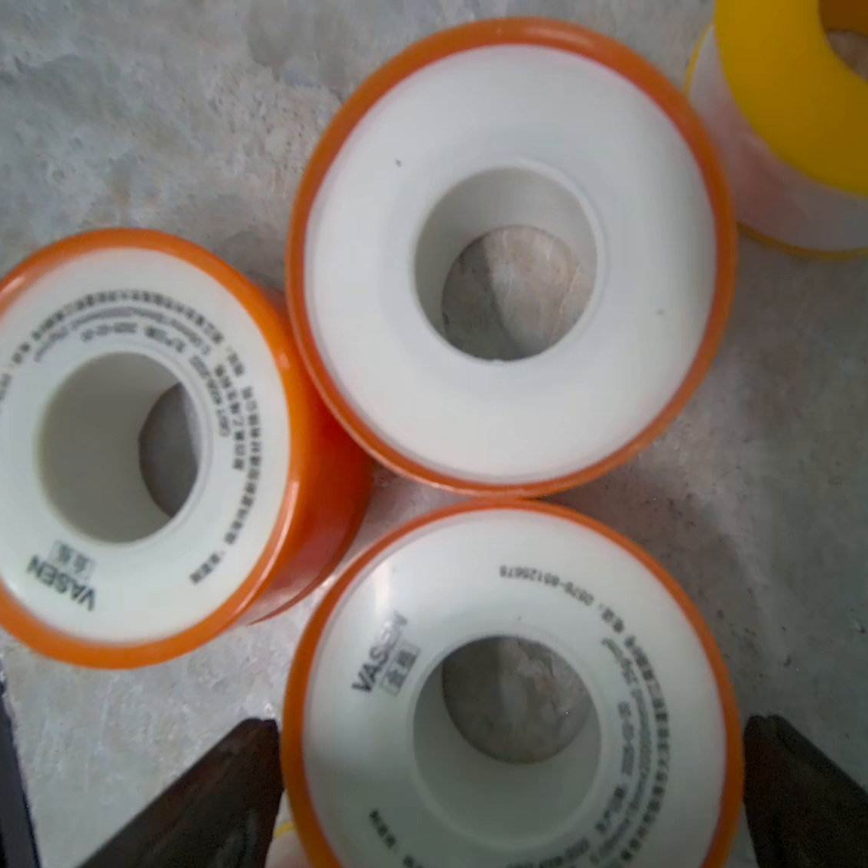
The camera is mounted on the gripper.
- If a vertical line swept across the image from right to left, which would it hit last: the orange-rimmed sealing tape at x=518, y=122 or the small yellow plastic spool at x=850, y=160?
- The orange-rimmed sealing tape.
- If I want to set a napkin beside the orange-rimmed white-faced spool at x=121, y=316 on the side facing the small yellow plastic spool at x=850, y=160, which side of the orange-rimmed white-faced spool at x=121, y=316 is that in the image, left or right?
- Right.
- If the right side of the image is trimmed away right up to the gripper, is the orange-rimmed white-faced spool at x=121, y=316 removed?
- No.
